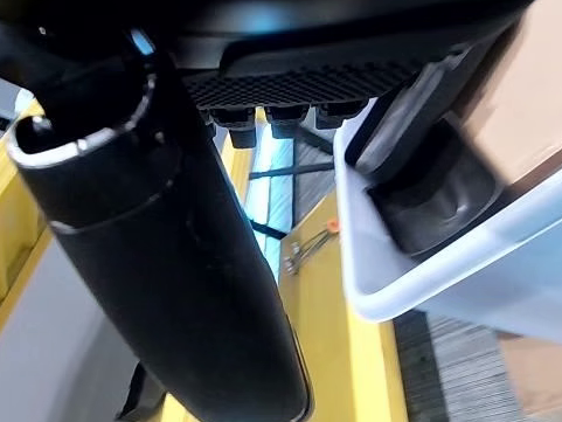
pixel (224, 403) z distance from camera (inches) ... 3.1
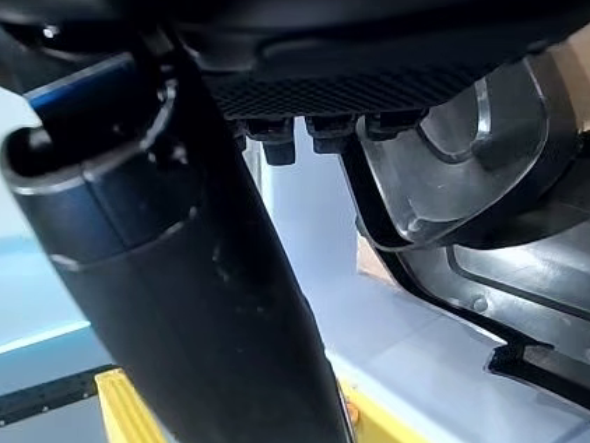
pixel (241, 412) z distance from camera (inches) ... 2.6
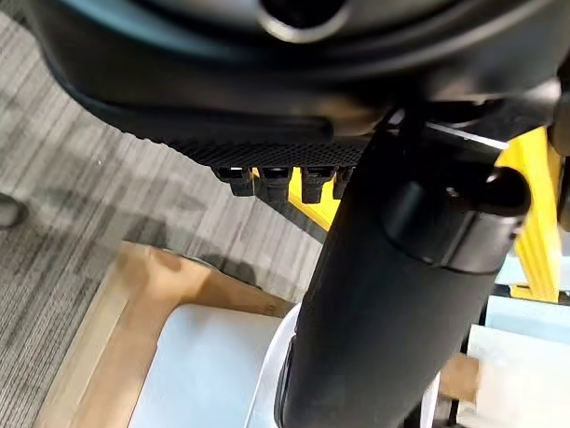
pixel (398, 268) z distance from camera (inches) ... 2.4
